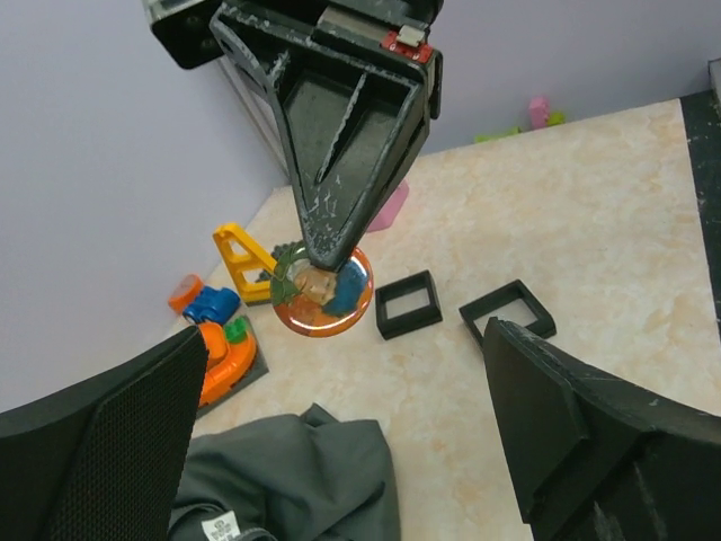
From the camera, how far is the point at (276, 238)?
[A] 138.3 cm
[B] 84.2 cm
B
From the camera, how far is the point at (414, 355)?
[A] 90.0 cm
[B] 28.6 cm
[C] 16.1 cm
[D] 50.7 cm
D
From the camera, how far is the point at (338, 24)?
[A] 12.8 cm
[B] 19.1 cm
B
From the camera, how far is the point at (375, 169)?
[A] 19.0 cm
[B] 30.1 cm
A
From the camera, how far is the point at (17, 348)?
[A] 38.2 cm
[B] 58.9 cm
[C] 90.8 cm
B
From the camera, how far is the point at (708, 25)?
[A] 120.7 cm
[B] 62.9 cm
B
